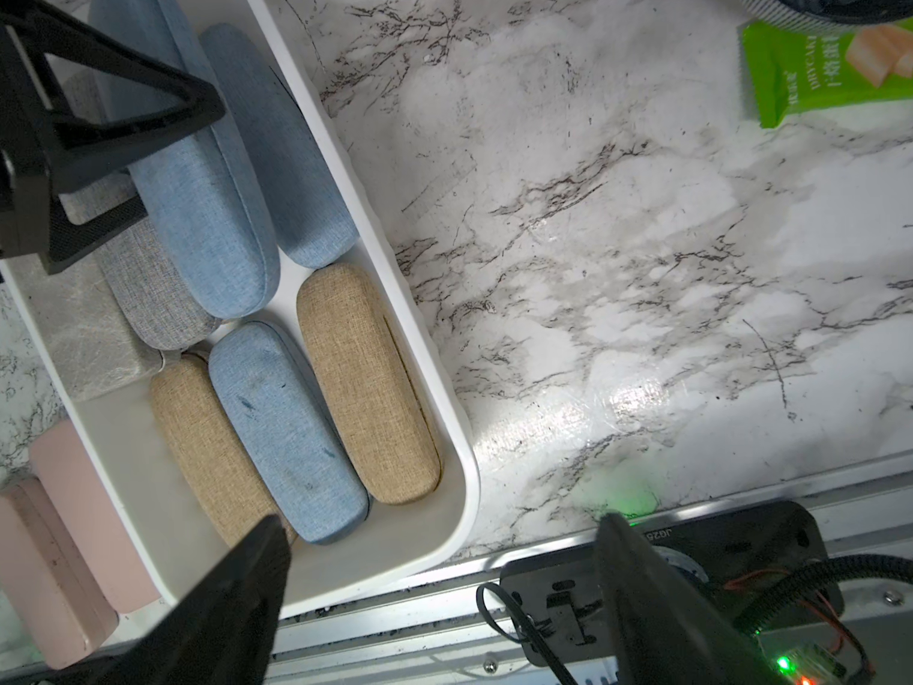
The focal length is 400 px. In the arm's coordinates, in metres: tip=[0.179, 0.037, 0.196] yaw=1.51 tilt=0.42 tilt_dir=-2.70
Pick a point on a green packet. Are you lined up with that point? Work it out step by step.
Green packet: pixel (878, 63)
Where the gripper would land: (504, 368)
Gap right in the picture ≈ 0.189 m
Gap up in the picture ≈ 0.162 m
Picture right, in the arm's axes = (cos(yaw), sin(yaw)) = (cos(1.51), sin(1.51)) = (0.061, 0.998)
Picture up, in the arm's axes = (-sin(yaw), cos(yaw)) = (-0.998, 0.061)
Move = gap right × picture right + gap up × picture up = 0.189 × (0.061, 0.998) + 0.162 × (-0.998, 0.061) = (-0.150, 0.199) m
New position = tip + move = (0.179, 0.037) + (-0.150, 0.199) = (0.029, 0.236) m
Distance to move = √((-0.150)² + 0.199²) = 0.249 m
Lined up (within 0.02 m)? 0.249 ≥ 0.02, so no
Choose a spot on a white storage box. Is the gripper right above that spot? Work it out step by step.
White storage box: pixel (406, 538)
Where the gripper would land: (504, 368)
Gap right in the picture ≈ -0.055 m
Gap up in the picture ≈ -0.095 m
Picture right, in the arm's axes = (cos(yaw), sin(yaw)) = (cos(1.51), sin(1.51)) = (0.061, 0.998)
Picture up, in the arm's axes = (-sin(yaw), cos(yaw)) = (-0.998, 0.061)
Move = gap right × picture right + gap up × picture up = -0.055 × (0.061, 0.998) + (-0.095) × (-0.998, 0.061) = (0.091, -0.061) m
New position = tip + move = (0.179, 0.037) + (0.091, -0.061) = (0.270, -0.024) m
Distance to move = √(0.091² + (-0.061)²) = 0.110 m
Lined up (within 0.02 m)? 0.110 ≥ 0.02, so no
